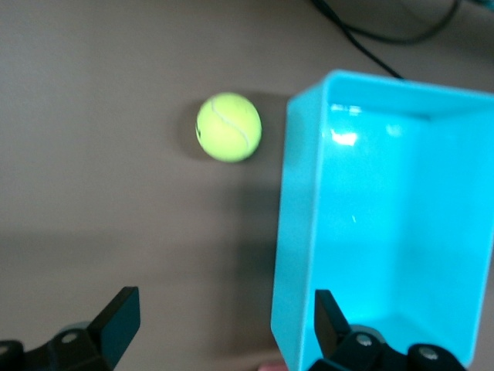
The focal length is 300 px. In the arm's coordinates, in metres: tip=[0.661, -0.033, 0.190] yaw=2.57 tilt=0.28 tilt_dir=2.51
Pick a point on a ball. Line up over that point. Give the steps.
Ball: at (228, 127)
Where the gripper would land: (192, 218)
Gap right in the image ≈ 0.028 m
Gap up in the image ≈ 0.099 m
Image right, in the arm's axes = (cos(yaw), sin(yaw)) = (cos(2.57), sin(2.57)) = (-0.841, 0.541)
Image up, in the arm's axes = (-sin(yaw), cos(yaw)) = (-0.541, -0.841)
Move = gap right × image right + gap up × image up = 0.028 × (-0.841, 0.541) + 0.099 × (-0.541, -0.841) = (-0.077, -0.068) m
Goal = tip + move = (0.661, -0.033) + (-0.077, -0.068) = (0.584, -0.101) m
Length of the move = √((-0.077)² + (-0.068)²) = 0.103 m
Lined up already (within 0.02 m)? 0.103 ≥ 0.02, so no
